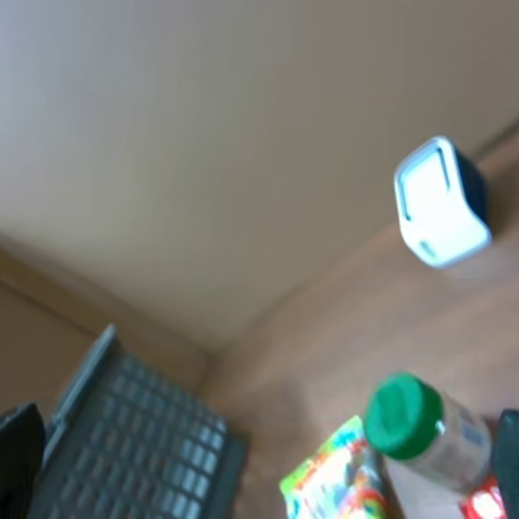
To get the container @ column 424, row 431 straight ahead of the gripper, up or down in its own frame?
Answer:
down
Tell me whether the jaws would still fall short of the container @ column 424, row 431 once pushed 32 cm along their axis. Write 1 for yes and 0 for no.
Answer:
0
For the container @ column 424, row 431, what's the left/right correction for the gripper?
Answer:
11.3 cm right
